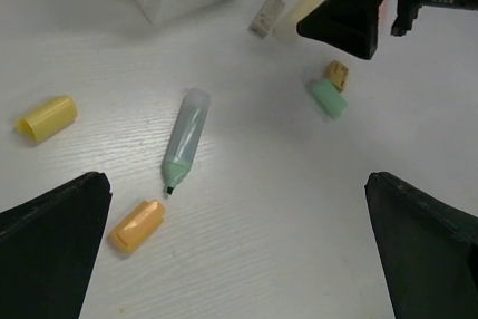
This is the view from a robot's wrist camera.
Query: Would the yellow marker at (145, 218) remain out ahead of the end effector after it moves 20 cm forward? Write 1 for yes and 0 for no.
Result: 0
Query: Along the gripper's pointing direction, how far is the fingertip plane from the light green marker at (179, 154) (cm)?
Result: 14.3 cm more.
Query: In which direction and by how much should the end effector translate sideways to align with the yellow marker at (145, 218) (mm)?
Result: Close to 80 mm left.
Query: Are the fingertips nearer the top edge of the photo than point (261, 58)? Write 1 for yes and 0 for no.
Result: 0.
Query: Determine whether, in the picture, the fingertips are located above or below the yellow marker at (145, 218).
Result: The fingertips appear above the yellow marker at (145, 218) in the picture.
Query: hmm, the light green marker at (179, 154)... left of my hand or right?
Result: For the light green marker at (179, 154), it's left.
